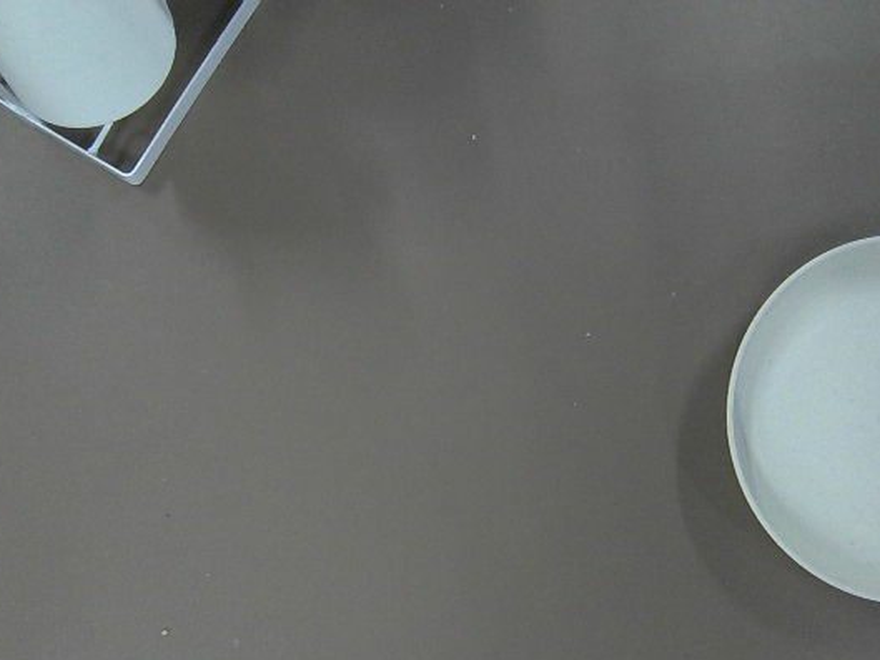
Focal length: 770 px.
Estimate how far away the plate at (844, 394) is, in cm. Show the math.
Actual span ≈ 18.6 cm
Edges: (843, 246), (843, 589)
Apparent span = 589 - 246 = 343 px
Distance from the camera = focal length × actual span / apparent span = 770 × 18.6 / 343 = 41.8 cm
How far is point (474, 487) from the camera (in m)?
0.424
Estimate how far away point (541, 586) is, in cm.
42.3
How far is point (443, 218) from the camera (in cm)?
43.1
